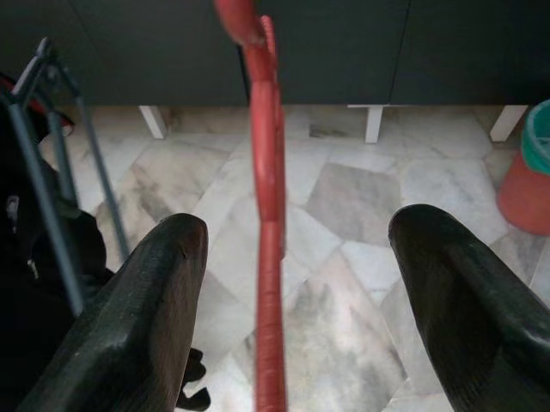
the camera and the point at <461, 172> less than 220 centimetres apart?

yes

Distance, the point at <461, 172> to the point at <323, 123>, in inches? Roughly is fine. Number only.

18

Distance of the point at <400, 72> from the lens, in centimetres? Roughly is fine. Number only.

82

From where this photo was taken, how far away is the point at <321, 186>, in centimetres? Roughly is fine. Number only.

102

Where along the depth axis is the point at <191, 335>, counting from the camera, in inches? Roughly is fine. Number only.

4

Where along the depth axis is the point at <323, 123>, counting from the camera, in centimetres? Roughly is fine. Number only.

117

